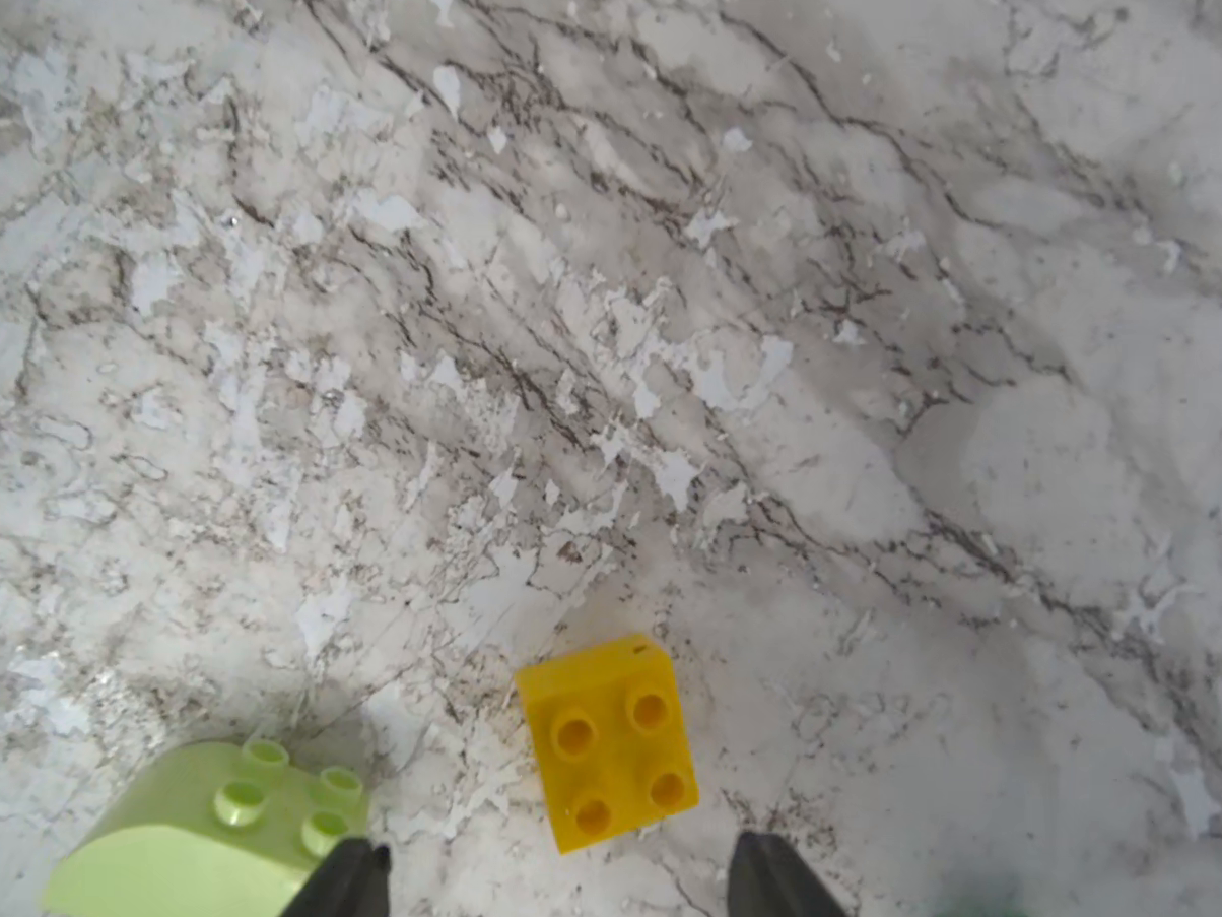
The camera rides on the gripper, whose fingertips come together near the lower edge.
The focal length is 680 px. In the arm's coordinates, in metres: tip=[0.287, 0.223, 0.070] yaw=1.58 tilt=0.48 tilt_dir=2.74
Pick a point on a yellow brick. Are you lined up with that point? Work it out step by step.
Yellow brick: at (601, 699)
Spot straight below the gripper: (490, 725)
Error right in the image ≈ 0.020 m
Error up in the image ≈ 0.011 m
Image right, in the arm's axes = (cos(yaw), sin(yaw)) = (cos(1.58), sin(1.58)) = (-0.009, 1.000)
Image up, in the arm's axes = (-sin(yaw), cos(yaw)) = (-1.000, -0.009)
Move = error right * image right + error up * image up = 0.020 * (-0.009, 1.000) + 0.011 * (-1.000, -0.009) = (-0.011, 0.020) m
Goal = tip + move = (0.287, 0.223) + (-0.011, 0.020) = (0.276, 0.243) m
Distance to move = sqrt((-0.011)^2 + 0.020^2) = 0.023 m
Lined up (within 0.02 m)? 0.023 >= 0.02, so no
